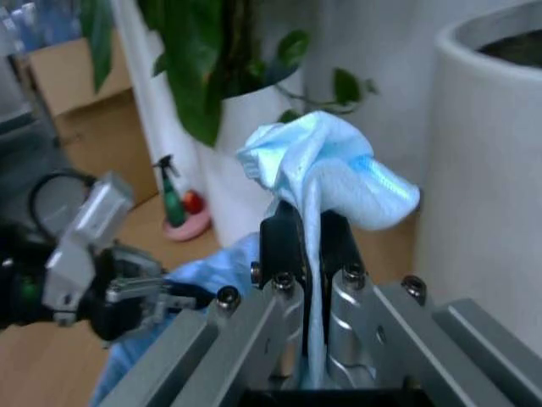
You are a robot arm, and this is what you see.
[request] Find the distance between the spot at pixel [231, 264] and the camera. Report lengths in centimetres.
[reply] 26.1 centimetres from the camera.
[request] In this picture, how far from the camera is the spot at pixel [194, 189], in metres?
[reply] About 1.078 metres from the camera.
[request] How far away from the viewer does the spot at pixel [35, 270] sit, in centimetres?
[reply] 20.3 centimetres or so.
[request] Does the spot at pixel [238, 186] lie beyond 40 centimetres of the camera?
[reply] yes
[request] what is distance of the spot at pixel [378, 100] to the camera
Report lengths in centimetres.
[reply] It's 89.1 centimetres away.
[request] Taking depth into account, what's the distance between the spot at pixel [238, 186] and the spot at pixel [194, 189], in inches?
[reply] ~15.3 inches
